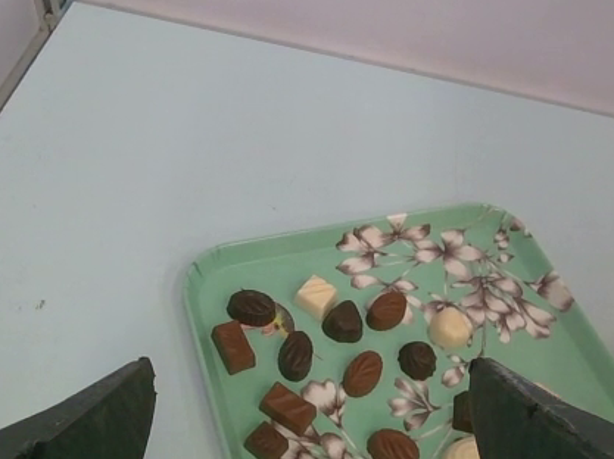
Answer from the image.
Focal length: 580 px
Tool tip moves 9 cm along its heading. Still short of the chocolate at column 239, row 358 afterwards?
yes
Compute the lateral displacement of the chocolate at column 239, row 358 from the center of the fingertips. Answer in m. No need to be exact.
Around 0.05 m left.
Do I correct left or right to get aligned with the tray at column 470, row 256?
Should be right.
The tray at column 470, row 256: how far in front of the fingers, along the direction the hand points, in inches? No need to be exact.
About 11 in along the axis.
